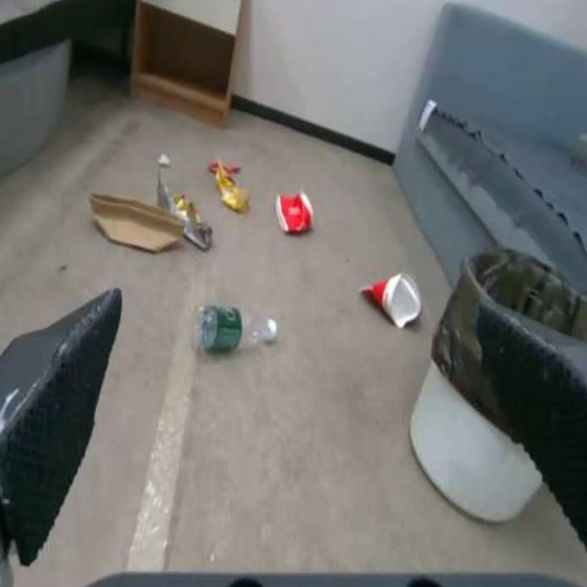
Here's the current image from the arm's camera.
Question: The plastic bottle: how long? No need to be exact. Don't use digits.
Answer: Sixteen centimetres.

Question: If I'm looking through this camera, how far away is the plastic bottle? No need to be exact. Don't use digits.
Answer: Seventy-two centimetres.

